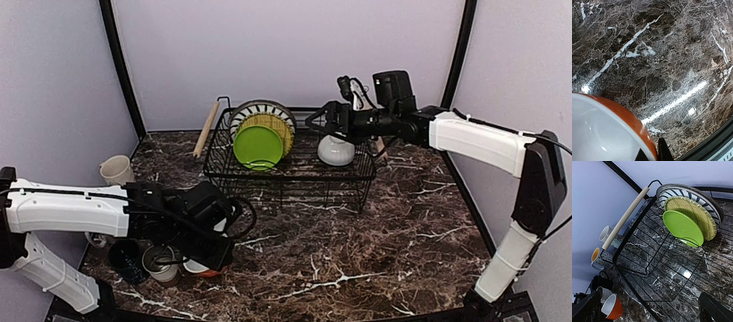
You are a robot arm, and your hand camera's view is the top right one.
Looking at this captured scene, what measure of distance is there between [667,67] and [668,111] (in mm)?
68

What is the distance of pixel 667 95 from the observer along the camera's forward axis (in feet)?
0.59

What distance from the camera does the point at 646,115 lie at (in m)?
0.17

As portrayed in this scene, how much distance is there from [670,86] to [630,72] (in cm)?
6.3

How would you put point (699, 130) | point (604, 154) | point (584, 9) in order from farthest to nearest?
point (699, 130)
point (584, 9)
point (604, 154)

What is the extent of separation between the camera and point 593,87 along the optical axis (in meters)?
0.16

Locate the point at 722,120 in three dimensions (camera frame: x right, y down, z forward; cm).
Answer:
(14.2, 8.2, 20.1)

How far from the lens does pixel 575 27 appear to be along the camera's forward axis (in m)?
0.15

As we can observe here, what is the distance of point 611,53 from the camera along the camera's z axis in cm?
16.3

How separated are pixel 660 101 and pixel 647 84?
0.106 ft

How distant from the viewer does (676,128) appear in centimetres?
18.3

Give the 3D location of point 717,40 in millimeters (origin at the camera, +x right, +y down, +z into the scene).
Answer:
(126, -77, 194)

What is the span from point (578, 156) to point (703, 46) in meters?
0.24

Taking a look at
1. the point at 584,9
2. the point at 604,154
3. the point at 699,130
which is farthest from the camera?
the point at 699,130

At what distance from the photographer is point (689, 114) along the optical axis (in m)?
0.19

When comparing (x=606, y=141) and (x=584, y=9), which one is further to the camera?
(x=584, y=9)

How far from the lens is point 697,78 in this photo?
187mm

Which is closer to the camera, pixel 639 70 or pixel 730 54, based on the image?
pixel 639 70

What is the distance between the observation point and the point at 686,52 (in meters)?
0.18

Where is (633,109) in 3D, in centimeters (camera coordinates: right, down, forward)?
(-2.9, 4.4, 17.0)

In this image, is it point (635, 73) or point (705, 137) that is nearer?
point (635, 73)

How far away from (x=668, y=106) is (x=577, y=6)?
9.24 inches

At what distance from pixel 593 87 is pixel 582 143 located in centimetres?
8.4
